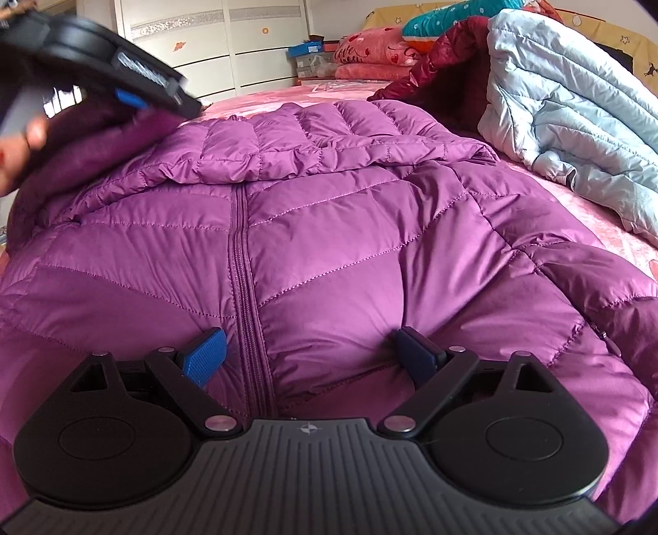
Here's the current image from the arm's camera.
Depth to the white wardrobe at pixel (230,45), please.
1.804 m
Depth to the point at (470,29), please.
0.331 m
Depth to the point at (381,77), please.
1.284 m
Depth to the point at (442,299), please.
0.168 m
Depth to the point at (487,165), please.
0.267 m
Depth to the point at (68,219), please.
0.218 m
